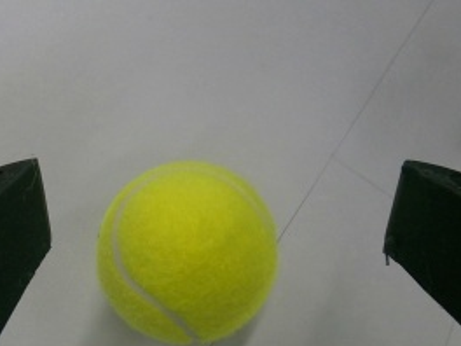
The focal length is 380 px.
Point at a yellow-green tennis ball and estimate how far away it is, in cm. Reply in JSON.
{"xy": [187, 249], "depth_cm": 11.1}
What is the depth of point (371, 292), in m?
0.182
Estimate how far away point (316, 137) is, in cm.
21.5
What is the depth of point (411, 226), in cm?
7.9
